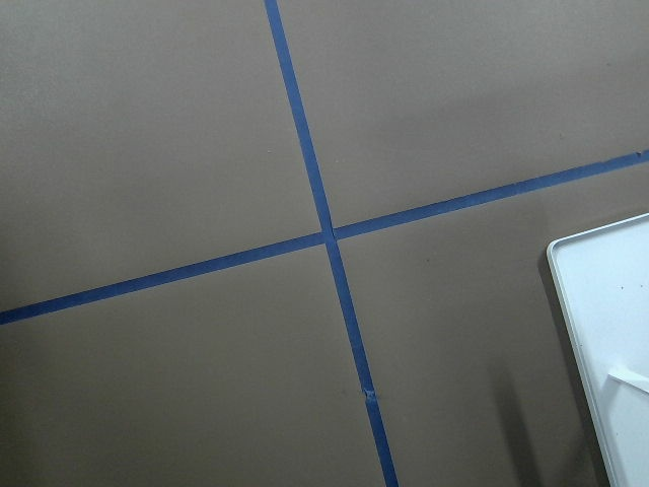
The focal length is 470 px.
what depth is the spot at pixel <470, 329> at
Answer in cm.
approximately 38.6 cm
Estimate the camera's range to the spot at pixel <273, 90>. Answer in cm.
approximately 38.6 cm
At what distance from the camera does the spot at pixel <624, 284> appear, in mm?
approximately 387 mm
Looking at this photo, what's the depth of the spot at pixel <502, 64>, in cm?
approximately 38.8 cm
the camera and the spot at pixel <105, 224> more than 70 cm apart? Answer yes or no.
no
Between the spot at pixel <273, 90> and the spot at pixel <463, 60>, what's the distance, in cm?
approximately 15.9 cm
